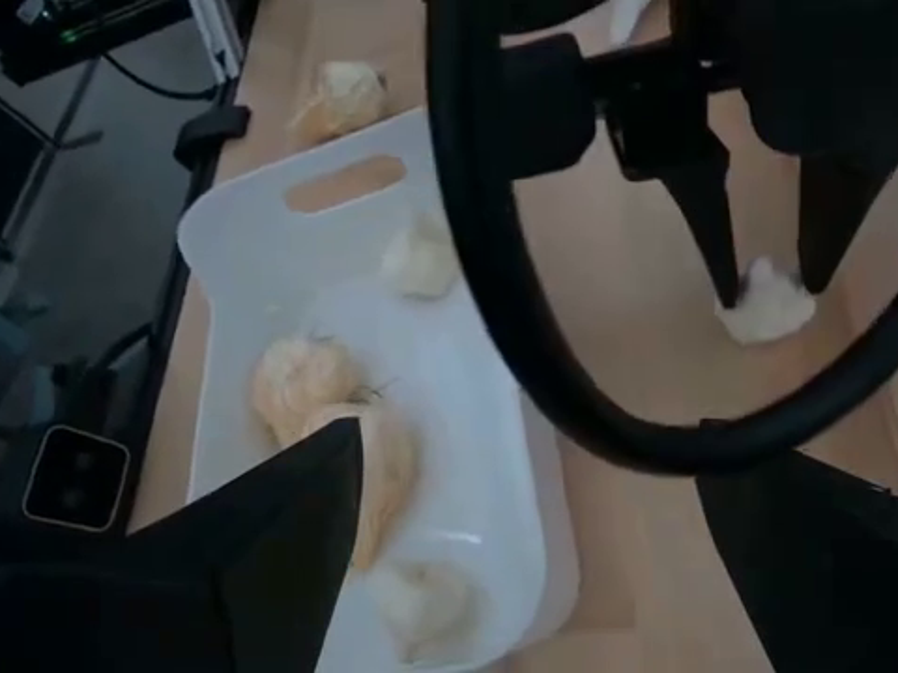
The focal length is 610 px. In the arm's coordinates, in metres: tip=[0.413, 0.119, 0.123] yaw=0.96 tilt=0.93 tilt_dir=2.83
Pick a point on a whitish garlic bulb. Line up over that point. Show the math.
Whitish garlic bulb: at (309, 372)
Spot straight below the gripper: (643, 561)
Gap right in the image ≈ -0.120 m
Gap up in the image ≈ 0.074 m
Image right, in the arm's axes = (cos(yaw), sin(yaw)) = (cos(0.96), sin(0.96)) = (0.574, 0.819)
Image up, in the arm's axes = (-sin(yaw), cos(yaw)) = (-0.819, 0.574)
Move = gap right * image right + gap up * image up = -0.120 * (0.574, 0.819) + 0.074 * (-0.819, 0.574) = (-0.129, -0.056) m
Target = tip + move = (0.413, 0.119) + (-0.129, -0.056) = (0.284, 0.063) m
Distance to move = sqrt((-0.129)^2 + (-0.056)^2) = 0.141 m
Lined up before moving (within 0.02 m)? 0.141 >= 0.02, so no
